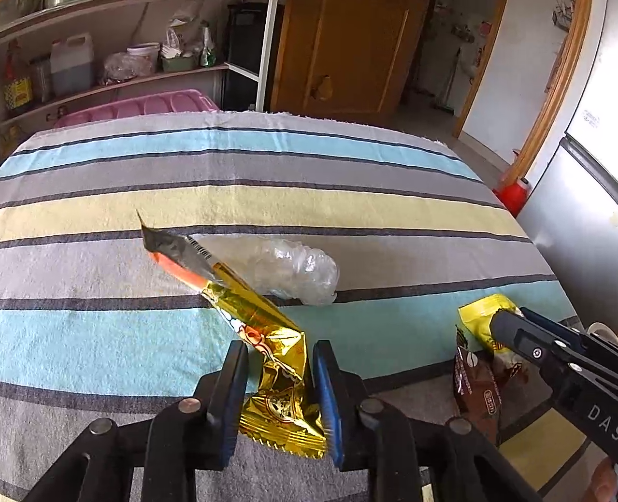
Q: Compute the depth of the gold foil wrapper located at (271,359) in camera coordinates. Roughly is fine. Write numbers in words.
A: eleven centimetres
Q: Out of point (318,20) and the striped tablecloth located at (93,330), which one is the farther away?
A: point (318,20)
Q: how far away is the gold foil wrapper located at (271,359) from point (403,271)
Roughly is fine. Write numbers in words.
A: eleven centimetres
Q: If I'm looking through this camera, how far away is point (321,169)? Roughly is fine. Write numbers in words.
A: twenty-five centimetres
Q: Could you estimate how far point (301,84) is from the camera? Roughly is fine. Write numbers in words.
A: one hundred eight centimetres
